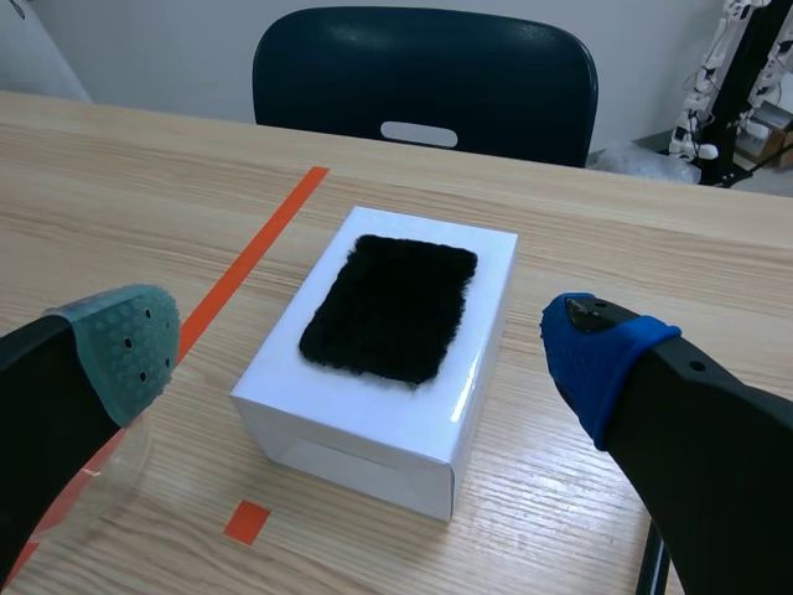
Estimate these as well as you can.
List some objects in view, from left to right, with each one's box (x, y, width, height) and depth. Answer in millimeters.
1. white box: [232, 207, 285, 314]; 214 mm
2. dark blue chair: [253, 7, 344, 160]; 572 mm
3. black fur patch: [300, 236, 177, 150]; 258 mm
4. clear plastic bag: [589, 143, 112, 42]; 1555 mm
5. cardboard box: [736, 102, 57, 62]; 1439 mm

